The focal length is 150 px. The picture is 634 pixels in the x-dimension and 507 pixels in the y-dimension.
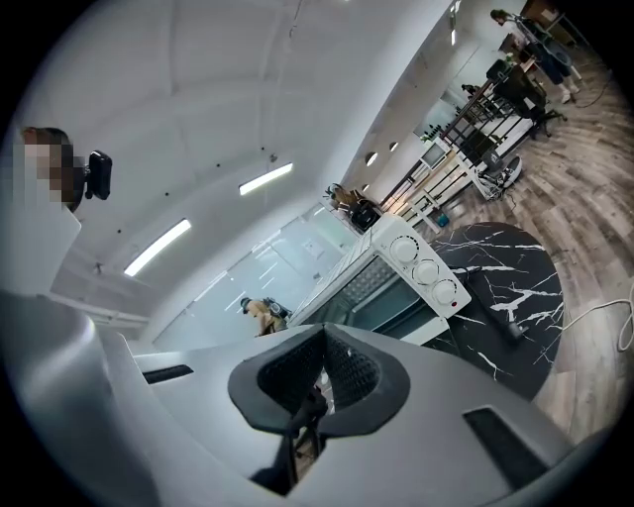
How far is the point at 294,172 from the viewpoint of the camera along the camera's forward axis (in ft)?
12.126

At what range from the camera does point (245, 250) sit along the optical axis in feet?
10.161

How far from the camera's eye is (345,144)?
2902mm

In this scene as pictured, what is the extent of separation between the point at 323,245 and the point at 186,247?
317.2 centimetres

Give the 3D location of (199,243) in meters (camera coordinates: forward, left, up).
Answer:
(2.795, 2.795, 0.234)

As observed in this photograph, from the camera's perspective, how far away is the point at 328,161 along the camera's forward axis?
3452mm

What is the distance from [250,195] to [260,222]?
2.270 ft

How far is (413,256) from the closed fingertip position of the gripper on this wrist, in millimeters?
216

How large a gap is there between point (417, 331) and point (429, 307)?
70mm

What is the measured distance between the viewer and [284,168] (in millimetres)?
2718

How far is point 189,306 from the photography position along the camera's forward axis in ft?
7.389

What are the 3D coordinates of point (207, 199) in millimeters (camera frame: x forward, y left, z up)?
(2397, 2272, 1055)

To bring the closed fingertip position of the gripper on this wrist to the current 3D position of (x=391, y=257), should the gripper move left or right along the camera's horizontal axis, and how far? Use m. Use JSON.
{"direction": "right", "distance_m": 0.134}

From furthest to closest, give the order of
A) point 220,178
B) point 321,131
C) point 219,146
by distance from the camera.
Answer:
1. point 321,131
2. point 220,178
3. point 219,146

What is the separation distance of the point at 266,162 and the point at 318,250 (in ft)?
8.115

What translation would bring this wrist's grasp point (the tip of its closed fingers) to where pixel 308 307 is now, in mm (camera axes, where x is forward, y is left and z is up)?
(264, 33, -86)

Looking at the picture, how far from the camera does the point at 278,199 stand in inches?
153.98

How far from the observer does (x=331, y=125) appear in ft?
8.913

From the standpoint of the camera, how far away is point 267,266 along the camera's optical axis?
122.19 inches

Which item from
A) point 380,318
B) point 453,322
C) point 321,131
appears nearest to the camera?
point 453,322

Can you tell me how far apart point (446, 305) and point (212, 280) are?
347.5 cm

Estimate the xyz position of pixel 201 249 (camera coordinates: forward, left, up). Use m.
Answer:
(2.807, 2.742, 0.100)

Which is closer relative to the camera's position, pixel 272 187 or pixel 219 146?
pixel 219 146

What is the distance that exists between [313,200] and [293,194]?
2.020 feet

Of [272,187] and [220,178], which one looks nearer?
[220,178]

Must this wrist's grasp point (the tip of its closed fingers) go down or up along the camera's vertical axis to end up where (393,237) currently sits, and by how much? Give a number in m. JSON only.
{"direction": "up", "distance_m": 0.083}
